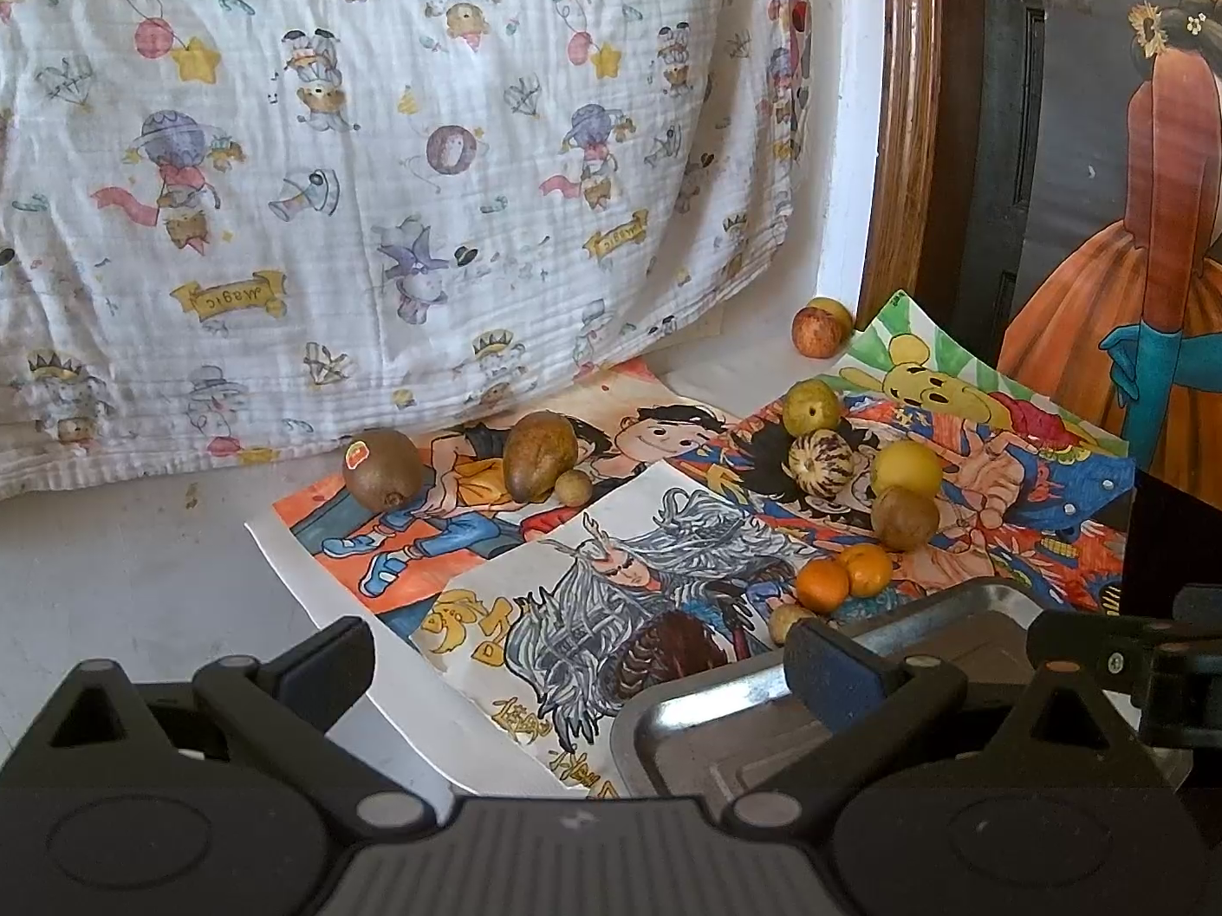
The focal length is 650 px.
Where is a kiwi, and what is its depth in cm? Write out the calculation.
Position in the image: (383, 464)
Edge pixels: (364, 432), (401, 509)
Size in the image = √((401 - 364)² + (509 - 432)²) = 85 px
Real size ≈ 5.9 cm
Depth = focal length · real size / size in the image = 650 · 5.9 / 85 = 45.1 cm
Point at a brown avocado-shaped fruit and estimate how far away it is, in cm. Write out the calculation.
Position in the image: (541, 456)
Edge pixels: (506, 489), (568, 418)
Size in the image = √((568 - 506)² + (489 - 418)²) = 94 px
Real size ≈ 6.8 cm
Depth = focal length · real size / size in the image = 650 · 6.8 / 94 = 47.0 cm
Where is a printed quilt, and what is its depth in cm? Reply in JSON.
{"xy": [314, 154], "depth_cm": 33.4}
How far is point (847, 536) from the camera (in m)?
0.437
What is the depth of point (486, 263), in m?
0.443
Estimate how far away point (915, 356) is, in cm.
72.5
